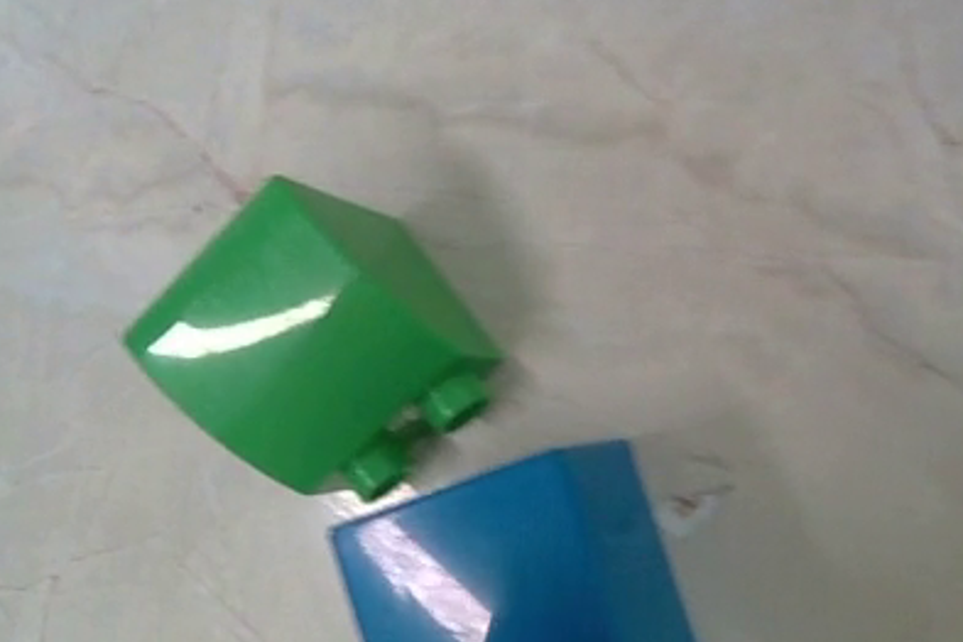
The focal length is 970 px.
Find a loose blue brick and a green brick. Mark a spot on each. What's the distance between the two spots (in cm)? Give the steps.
Loose blue brick: pixel (523, 638), depth: about 11.0 cm
Green brick: pixel (302, 332), depth: about 12.3 cm
Difference across the image: about 4.7 cm
Depth difference = 12.3 - 11.0 = 1.3 cm
Straight-line distance = sqrt(difference across the image^2 + depth difference^2) = sqrt(4.7^2 + 1.3^2) = 4.9 cm
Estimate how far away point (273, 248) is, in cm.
12.0
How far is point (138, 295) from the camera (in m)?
0.163
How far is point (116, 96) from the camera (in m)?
0.164
